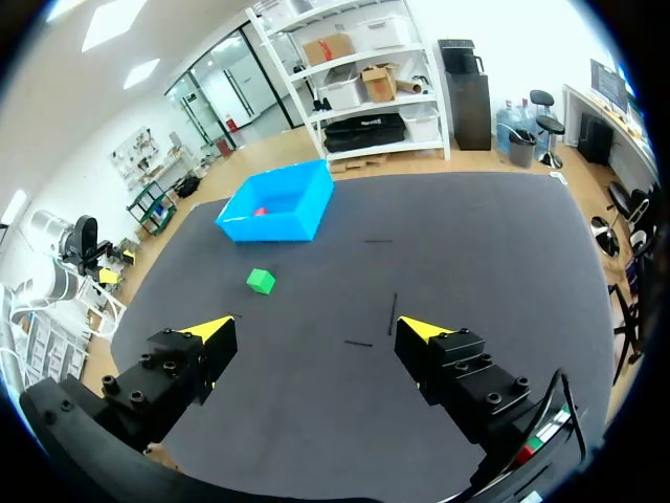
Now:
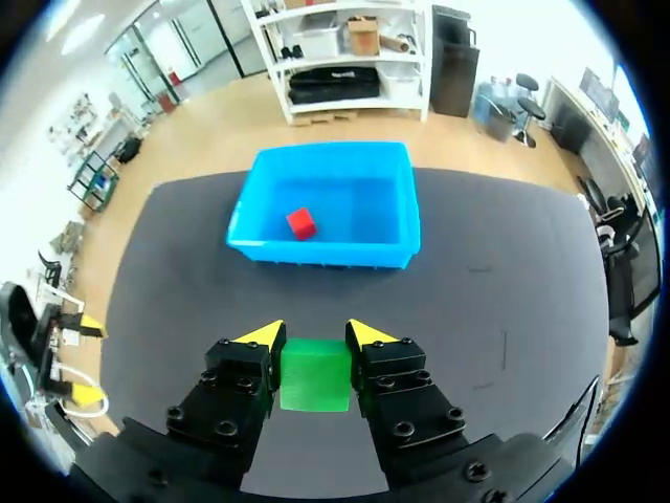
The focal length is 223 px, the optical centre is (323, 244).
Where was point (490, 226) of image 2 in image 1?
[402, 210]
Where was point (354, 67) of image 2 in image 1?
[381, 114]
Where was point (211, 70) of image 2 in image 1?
[264, 120]
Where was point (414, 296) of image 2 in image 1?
[315, 259]
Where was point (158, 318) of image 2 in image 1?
[176, 279]
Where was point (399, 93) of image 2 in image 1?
[420, 134]
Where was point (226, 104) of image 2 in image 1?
[276, 152]
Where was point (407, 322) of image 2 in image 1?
[305, 276]
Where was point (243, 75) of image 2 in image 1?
[293, 127]
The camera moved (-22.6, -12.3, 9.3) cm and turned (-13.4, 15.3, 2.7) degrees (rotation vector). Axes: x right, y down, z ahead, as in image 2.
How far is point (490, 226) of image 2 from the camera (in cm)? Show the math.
Same point in image 1: (402, 210)
Lens distortion: too large to triangulate
Estimated depth ≈ 27.5 cm
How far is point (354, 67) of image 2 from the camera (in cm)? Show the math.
Same point in image 1: (381, 114)
Lens distortion: too large to triangulate
Estimated depth ≈ 139.1 cm
